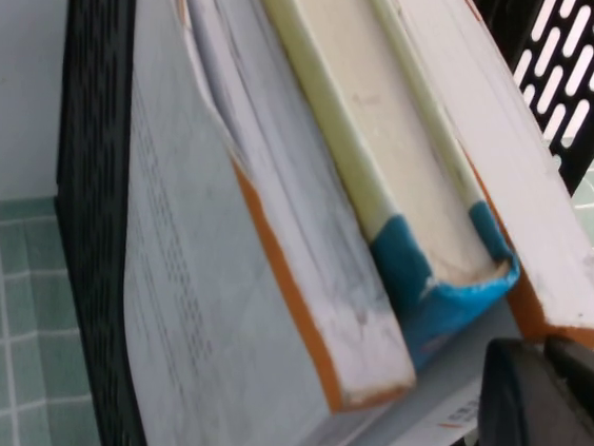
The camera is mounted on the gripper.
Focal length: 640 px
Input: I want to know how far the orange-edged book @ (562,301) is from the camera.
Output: Roughly 0.114 meters.
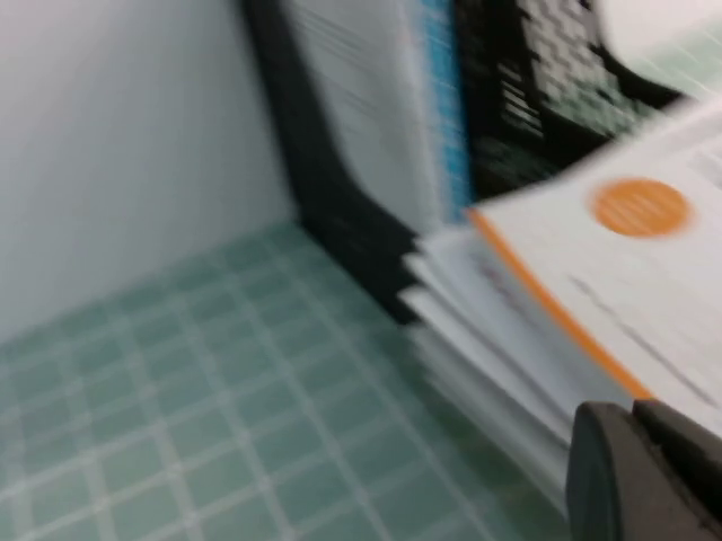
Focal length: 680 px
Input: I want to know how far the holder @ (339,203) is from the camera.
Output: Roughly 0.514 meters.
